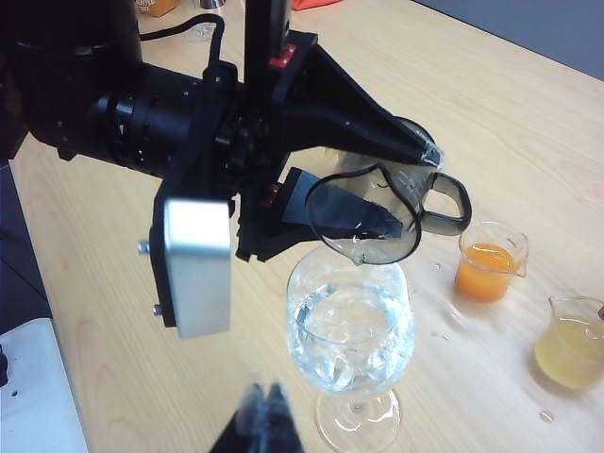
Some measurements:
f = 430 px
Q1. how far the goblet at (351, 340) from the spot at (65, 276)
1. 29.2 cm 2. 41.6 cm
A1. 2

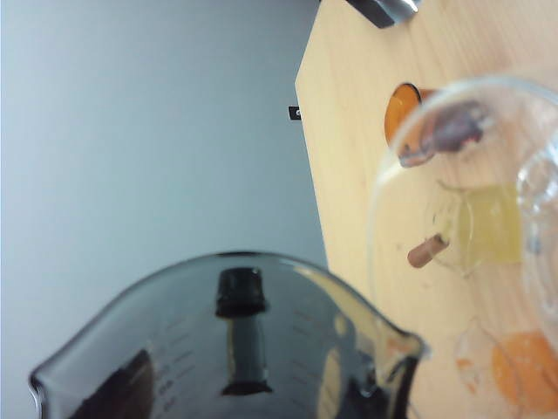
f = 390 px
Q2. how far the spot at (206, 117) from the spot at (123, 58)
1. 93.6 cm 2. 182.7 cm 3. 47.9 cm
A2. 3

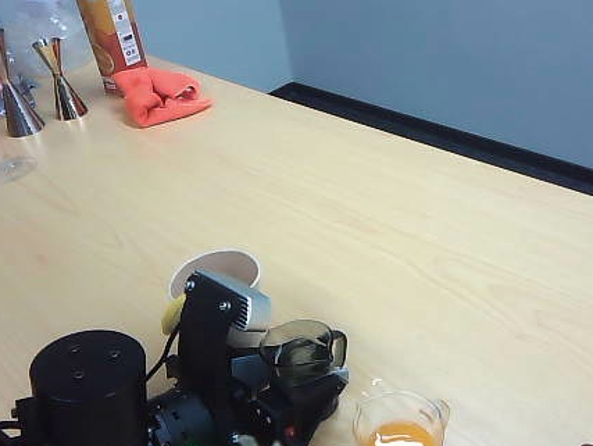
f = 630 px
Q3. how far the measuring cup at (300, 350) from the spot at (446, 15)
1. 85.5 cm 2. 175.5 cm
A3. 2

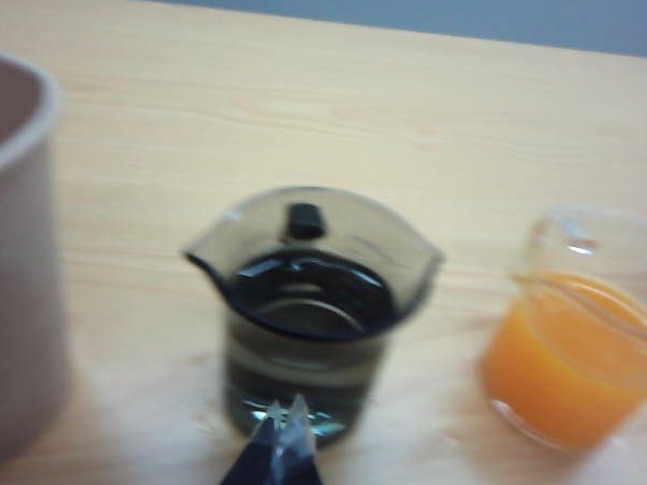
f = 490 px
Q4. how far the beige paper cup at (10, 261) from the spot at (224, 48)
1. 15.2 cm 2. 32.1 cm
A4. 2

